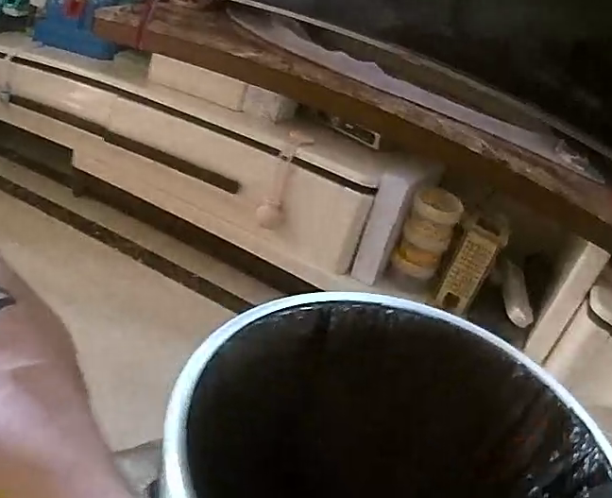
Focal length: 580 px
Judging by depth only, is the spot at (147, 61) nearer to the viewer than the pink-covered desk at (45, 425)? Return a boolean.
False
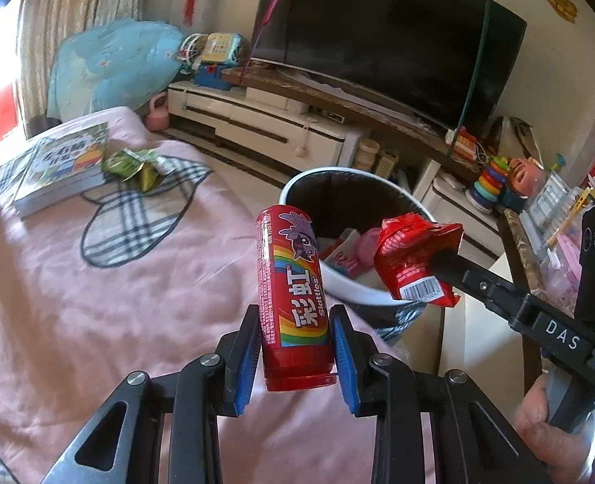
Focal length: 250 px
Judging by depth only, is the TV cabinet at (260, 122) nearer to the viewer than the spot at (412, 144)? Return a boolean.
False
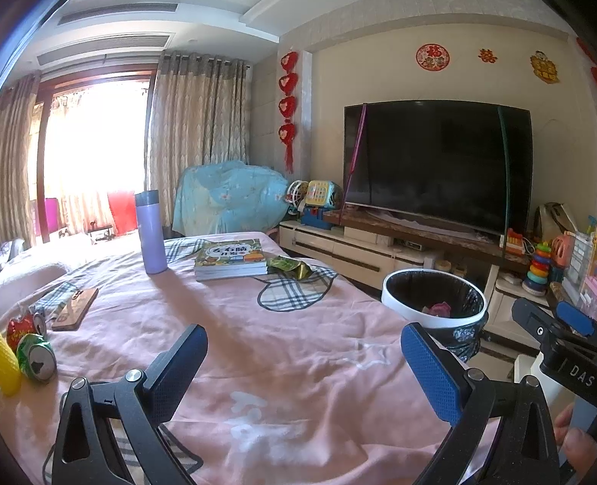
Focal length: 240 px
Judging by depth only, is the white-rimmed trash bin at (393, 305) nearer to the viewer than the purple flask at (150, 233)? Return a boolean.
True
